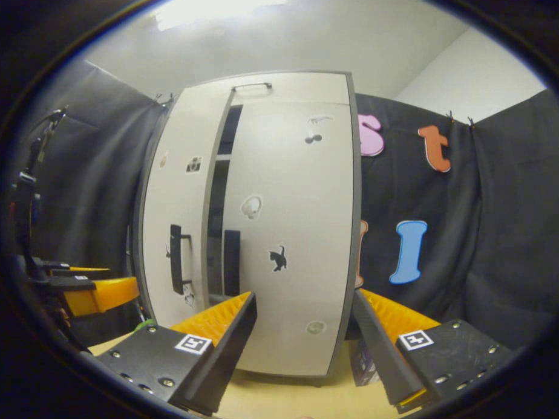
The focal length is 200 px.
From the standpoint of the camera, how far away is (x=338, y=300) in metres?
0.314

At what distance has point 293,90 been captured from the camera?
1.326 ft

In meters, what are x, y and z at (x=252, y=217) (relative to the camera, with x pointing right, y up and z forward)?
(-0.051, -0.017, 0.363)

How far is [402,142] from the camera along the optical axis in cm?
64.4

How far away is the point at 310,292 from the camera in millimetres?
325

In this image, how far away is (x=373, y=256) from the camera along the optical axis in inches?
25.83

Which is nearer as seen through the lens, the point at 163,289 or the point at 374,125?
the point at 163,289

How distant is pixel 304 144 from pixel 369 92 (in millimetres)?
1984

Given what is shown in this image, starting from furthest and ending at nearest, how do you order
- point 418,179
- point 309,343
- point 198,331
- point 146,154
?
1. point 146,154
2. point 418,179
3. point 309,343
4. point 198,331

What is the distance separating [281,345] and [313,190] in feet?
1.244

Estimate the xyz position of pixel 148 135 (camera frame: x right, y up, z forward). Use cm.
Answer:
(-67.7, 42.0, 74.7)

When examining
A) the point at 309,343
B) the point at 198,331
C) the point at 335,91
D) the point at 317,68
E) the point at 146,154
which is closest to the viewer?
the point at 198,331

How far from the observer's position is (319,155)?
0.355 m

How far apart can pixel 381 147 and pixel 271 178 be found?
557mm

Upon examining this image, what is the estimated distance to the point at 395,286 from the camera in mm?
630

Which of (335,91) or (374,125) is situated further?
(374,125)

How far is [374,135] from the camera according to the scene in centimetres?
67.1

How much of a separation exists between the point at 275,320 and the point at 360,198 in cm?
31.8

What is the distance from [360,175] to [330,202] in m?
0.082

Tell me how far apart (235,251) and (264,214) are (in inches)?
3.86

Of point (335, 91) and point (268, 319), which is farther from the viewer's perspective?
point (335, 91)

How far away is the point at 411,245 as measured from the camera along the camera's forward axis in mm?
622

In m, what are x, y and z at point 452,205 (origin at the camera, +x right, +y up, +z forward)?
(0.732, 0.023, 0.576)
